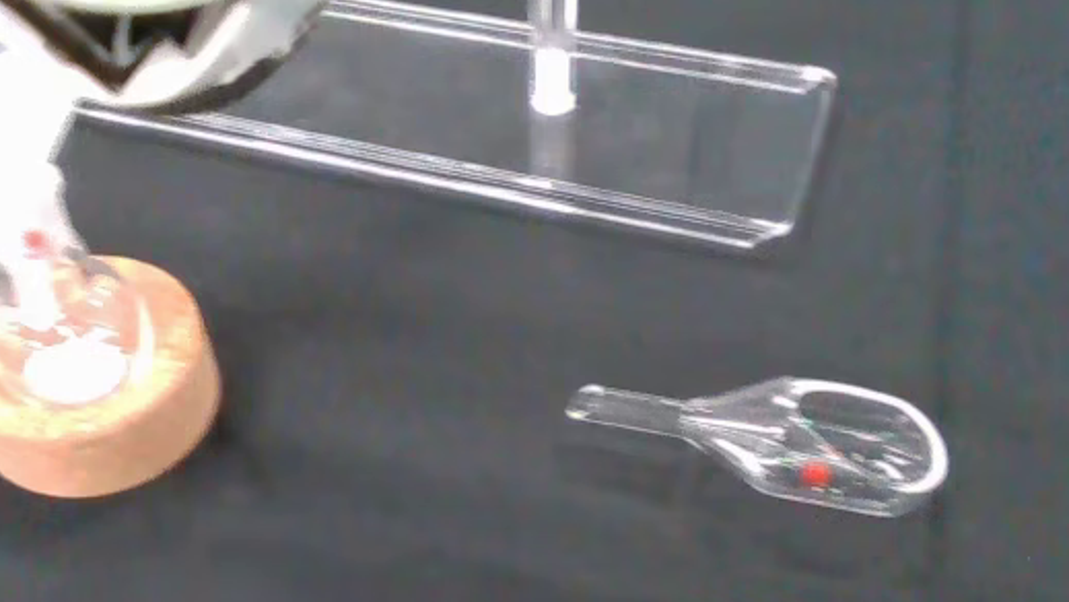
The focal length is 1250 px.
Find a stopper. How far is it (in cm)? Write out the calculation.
Location: (808, 448)
Opposite edges: (572, 397), (948, 467)
Apparent span = √((948 - 572)² + (467 - 397)²) = 382 px
Physical span ≈ 11.2 cm
Depth = focal length · physical span / apparent span = 1250 · 11.2 / 382 = 36.6 cm
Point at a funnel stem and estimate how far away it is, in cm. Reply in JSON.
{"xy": [21, 240], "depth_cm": 34.9}
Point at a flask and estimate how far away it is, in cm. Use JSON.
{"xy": [73, 353], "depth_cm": 37.8}
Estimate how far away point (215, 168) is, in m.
0.488
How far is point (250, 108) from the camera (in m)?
0.509
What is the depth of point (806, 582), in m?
0.355
